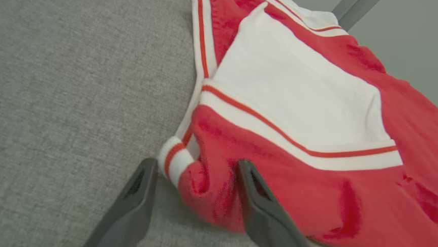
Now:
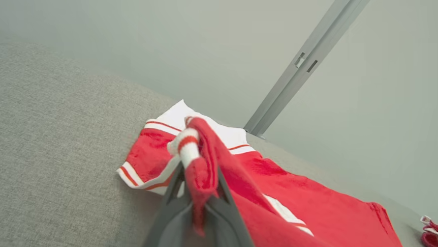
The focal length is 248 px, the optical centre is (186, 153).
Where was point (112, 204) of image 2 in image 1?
[160, 105]
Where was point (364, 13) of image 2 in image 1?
out of view
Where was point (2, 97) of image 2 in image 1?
out of view
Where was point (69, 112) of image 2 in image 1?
out of view
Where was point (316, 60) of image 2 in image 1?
out of view
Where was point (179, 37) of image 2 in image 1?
out of view
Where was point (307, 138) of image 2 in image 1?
[390, 55]
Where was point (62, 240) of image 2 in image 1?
[85, 153]
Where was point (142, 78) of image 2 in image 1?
out of view
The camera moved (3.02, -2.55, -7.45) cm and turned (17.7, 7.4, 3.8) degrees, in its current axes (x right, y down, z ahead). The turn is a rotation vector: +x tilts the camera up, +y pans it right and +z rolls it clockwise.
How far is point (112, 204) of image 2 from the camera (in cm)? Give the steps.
Same point in image 1: (160, 105)
Lens distortion: small
Without the rotation = (160, 105) rotated by (-17.7, -7.4, -3.8) degrees = (127, 185)
Shift in y = 185 − 204 = -19 px
Pixels from centre = 185 − 153 = 32 px
Depth = (focal length × move down − pixels from centre × move ahead) ÷ shift = (248 × (-2.55) − 32 × (-7.45)) ÷ (-19) = (-632.4 − (-238.4)) ÷ (-19) = -394 ÷ (-19) = 20.7 cm
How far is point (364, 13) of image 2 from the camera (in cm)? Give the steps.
Same point in image 1: out of view, so can't triangulate
Depth ≈ 58.3 cm
